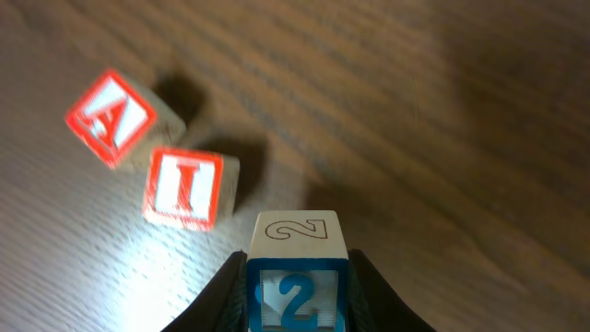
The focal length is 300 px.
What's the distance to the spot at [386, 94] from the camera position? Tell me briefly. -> I'd estimate 147 mm.
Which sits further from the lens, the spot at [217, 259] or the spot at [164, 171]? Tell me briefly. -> The spot at [217, 259].
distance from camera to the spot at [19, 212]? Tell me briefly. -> Close to 154 mm.
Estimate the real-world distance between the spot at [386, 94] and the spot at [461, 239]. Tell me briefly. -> About 79 mm, straight-line.
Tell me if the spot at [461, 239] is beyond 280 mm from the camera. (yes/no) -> No
